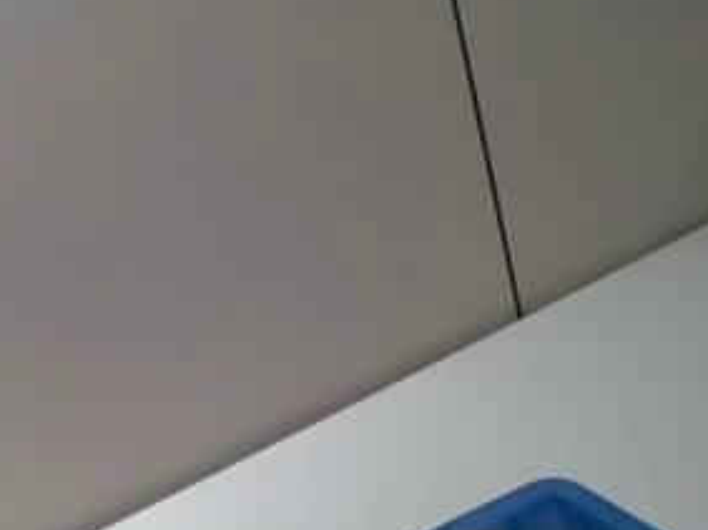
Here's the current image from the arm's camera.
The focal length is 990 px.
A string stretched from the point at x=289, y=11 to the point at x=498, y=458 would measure 27.6 cm.
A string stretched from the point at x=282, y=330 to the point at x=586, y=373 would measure 18.1 cm.
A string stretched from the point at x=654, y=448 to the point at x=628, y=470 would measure 2.3 cm.
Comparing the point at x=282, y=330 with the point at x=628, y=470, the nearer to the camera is the point at x=628, y=470.
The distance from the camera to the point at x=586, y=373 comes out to 61.1 cm.
